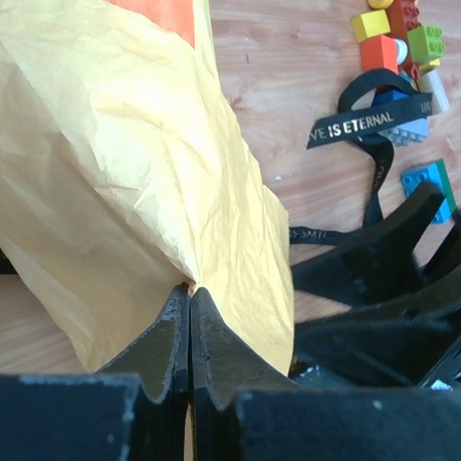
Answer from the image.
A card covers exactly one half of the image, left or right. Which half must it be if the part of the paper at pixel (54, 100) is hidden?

Left

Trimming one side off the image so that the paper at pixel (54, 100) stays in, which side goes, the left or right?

Right

